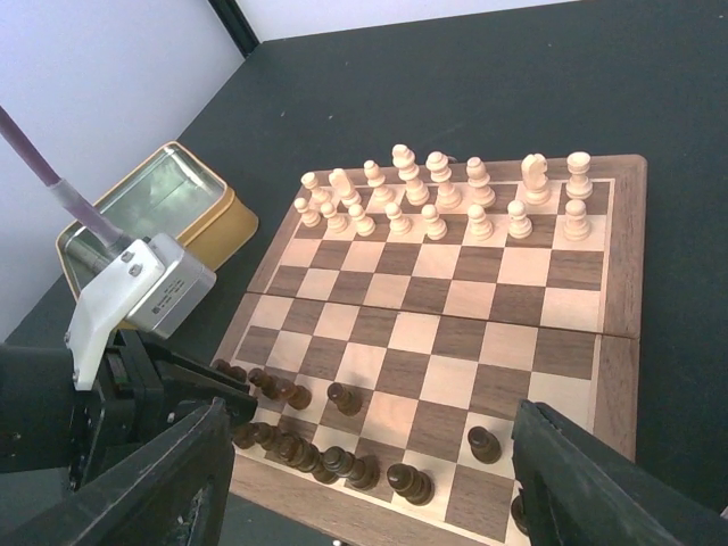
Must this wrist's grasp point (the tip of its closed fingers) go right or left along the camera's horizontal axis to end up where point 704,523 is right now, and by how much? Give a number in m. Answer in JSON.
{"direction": "right", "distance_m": 0.037}

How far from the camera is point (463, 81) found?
18.64 inches

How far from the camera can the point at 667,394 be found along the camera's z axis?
0.242 m

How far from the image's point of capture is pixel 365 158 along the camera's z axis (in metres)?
0.463

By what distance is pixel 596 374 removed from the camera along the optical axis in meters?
0.238

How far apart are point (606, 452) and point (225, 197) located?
40.6 centimetres

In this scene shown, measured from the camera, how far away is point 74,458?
20.5cm

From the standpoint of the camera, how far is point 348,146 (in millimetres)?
488

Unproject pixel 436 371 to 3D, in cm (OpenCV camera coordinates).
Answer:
(4.7, 6.0, 27.5)

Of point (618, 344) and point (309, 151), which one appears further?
point (309, 151)

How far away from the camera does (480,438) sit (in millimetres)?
219

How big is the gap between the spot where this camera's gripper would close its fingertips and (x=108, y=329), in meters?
0.152

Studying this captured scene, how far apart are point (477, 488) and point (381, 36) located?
22.64 inches

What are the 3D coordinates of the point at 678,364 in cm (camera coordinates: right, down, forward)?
(18.0, 5.1, 24.8)

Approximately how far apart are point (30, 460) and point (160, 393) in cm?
6.1

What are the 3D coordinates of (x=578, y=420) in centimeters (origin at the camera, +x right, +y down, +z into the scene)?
(11.4, 7.6, 23.0)

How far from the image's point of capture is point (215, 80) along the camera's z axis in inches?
30.58

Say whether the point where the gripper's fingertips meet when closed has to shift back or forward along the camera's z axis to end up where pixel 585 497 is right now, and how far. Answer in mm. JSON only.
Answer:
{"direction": "back", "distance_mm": 30}

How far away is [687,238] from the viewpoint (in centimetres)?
28.6

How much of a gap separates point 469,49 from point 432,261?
1.031ft

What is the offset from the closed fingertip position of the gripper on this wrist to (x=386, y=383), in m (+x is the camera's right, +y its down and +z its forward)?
(0.014, 0.036, 0.188)

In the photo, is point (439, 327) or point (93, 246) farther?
point (93, 246)

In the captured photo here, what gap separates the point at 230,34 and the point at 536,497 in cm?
87.8

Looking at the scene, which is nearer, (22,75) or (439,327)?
(439,327)

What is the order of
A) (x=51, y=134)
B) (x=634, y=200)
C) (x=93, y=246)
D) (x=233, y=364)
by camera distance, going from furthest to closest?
(x=51, y=134)
(x=93, y=246)
(x=233, y=364)
(x=634, y=200)

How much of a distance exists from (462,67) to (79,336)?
1.490 ft

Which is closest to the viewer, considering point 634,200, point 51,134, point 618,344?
point 618,344
